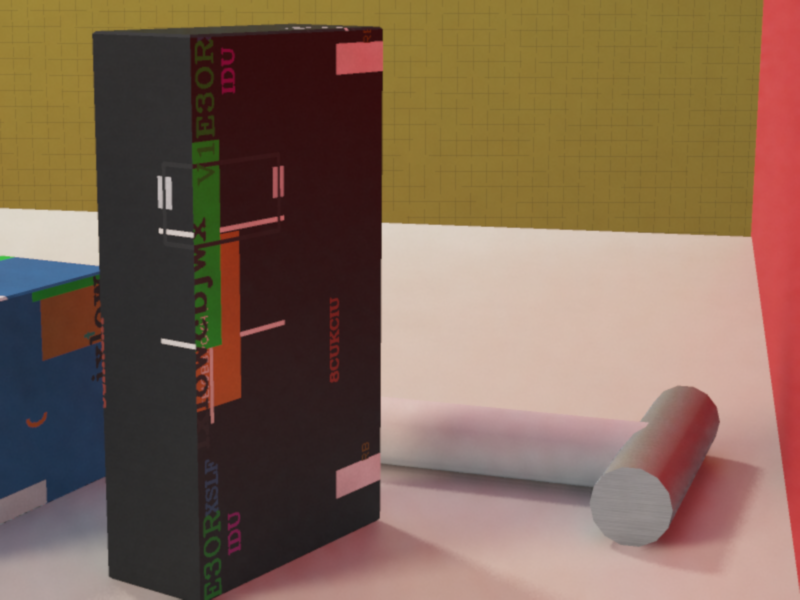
### How far back from the lens is the box at [238, 296] in cm?
46.5 cm

### What's the range from the camera to the spot at pixel [551, 298] in cm?
91.0 cm

### Distance to the spot at pixel [33, 98] exceeds distance to the spot at pixel [284, 307] by how much in cm?
279.4 cm

### Which is nearer in depth, the spot at pixel [623, 421] or the spot at pixel [227, 570]?
The spot at pixel [227, 570]

### Determine whether the spot at pixel [679, 571] is located at a distance greater than 110 cm from the camera. Answer yes or no.
No

### How far apart are the box at [238, 296] and the spot at pixel [33, 98] in real space, point to point in cm?
292.8 cm

### At what distance from the camera does the spot at pixel [546, 444] appear in cm?
56.8 cm

